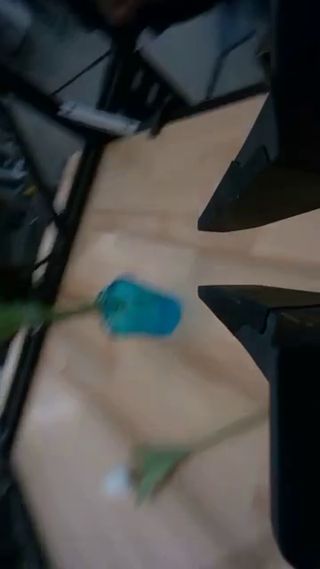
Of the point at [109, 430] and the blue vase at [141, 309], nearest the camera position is the blue vase at [141, 309].
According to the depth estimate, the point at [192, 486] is 12 inches from the camera.
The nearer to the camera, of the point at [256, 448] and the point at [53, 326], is the point at [256, 448].
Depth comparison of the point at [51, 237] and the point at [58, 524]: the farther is the point at [51, 237].
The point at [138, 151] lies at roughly 21 inches from the camera.
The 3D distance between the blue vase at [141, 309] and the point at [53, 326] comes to 15 inches.
